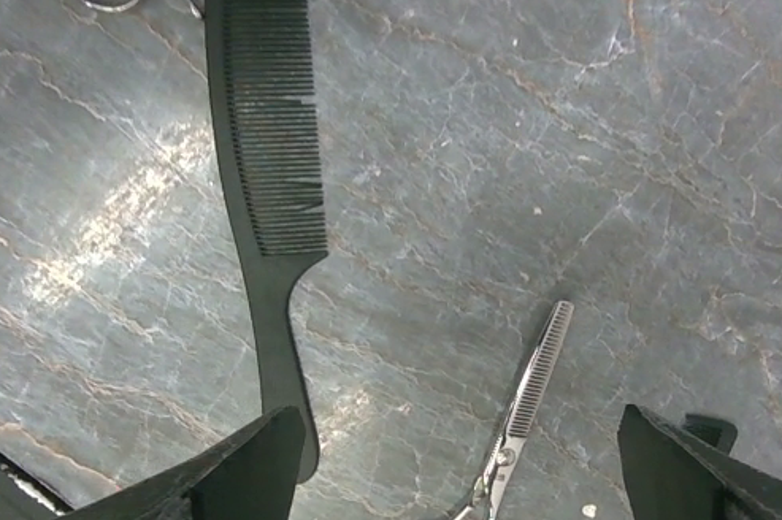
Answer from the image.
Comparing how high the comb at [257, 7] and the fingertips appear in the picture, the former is higher.
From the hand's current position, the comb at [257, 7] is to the left.
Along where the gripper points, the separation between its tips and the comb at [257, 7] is 145mm.
